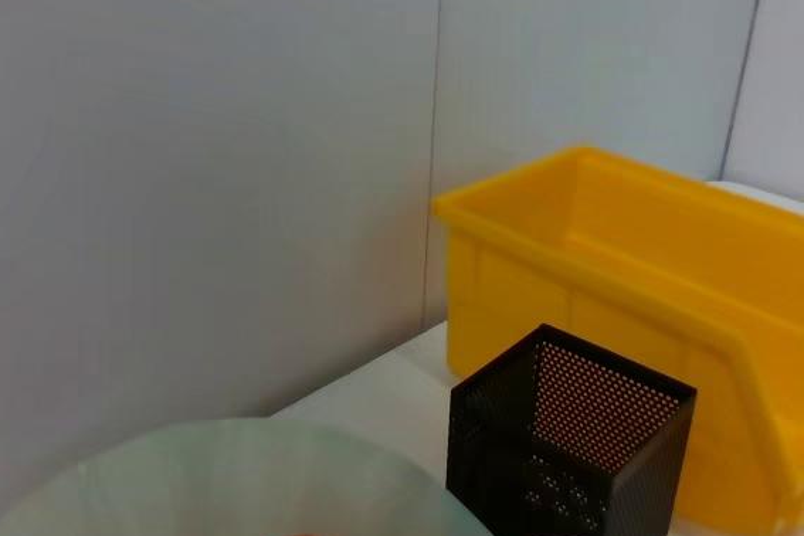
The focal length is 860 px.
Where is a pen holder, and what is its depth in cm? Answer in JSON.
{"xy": [563, 457], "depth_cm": 31.4}
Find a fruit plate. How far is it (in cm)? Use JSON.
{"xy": [238, 487], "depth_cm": 40.3}
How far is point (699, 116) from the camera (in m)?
0.766
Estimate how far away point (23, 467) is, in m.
0.417
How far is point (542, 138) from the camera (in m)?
0.619
